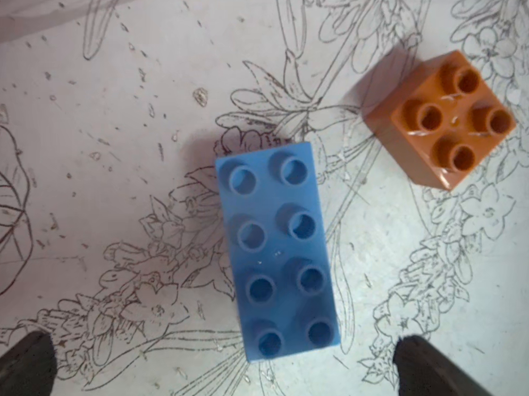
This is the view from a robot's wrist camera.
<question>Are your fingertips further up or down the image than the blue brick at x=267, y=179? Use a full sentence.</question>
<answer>The fingertips are further down in the image.</answer>
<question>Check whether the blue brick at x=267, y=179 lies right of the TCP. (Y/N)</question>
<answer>Y</answer>
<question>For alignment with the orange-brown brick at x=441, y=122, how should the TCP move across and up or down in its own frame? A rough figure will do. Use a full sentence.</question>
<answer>In the gripper frame, pointing the fingers straight at the orange-brown brick at x=441, y=122 calls for a shift of 0.07 metres to the right and 0.04 metres up.</answer>
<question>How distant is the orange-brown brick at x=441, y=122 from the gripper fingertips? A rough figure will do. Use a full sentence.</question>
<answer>The orange-brown brick at x=441, y=122 lies roughly 0.09 metres from the fingertips.</answer>
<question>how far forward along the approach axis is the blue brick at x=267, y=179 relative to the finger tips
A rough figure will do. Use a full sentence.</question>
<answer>The axial distance from the jaws to the blue brick at x=267, y=179 is 0.04 metres.</answer>
